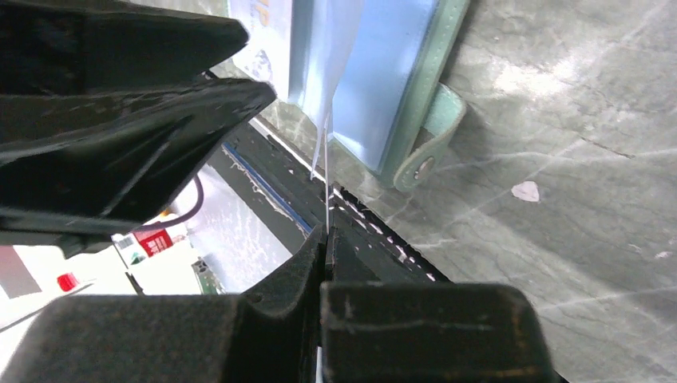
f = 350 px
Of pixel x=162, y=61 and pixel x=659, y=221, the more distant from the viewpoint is pixel x=162, y=61.
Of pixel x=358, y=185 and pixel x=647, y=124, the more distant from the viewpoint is pixel x=358, y=185.
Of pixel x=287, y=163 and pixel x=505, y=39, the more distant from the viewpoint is pixel x=287, y=163.
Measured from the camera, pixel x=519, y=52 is 11.3cm away.
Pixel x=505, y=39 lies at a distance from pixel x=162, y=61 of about 13.3cm.
